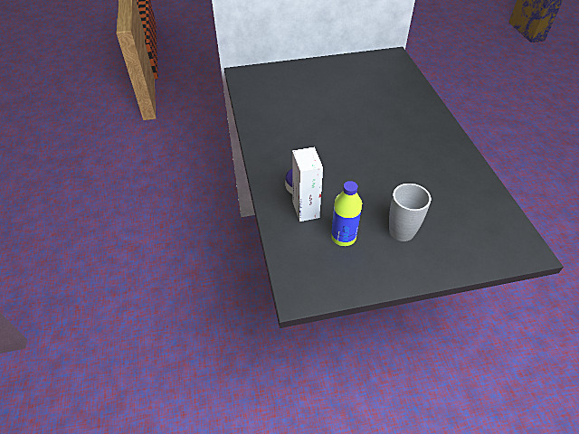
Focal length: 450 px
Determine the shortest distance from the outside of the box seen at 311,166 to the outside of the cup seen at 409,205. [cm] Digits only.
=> 16.2
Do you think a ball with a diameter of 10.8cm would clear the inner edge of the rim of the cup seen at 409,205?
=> no
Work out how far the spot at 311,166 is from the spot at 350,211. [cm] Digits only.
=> 13.1
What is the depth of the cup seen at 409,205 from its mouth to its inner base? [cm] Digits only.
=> 12.1
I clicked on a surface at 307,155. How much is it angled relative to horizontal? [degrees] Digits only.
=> 0
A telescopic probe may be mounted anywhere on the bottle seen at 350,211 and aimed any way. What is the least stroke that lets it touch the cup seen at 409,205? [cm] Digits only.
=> 7.1
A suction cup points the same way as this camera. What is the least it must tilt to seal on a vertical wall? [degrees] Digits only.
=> 49
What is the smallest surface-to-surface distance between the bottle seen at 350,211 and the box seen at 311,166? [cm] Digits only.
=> 5.0
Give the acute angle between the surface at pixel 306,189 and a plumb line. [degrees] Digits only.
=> 0
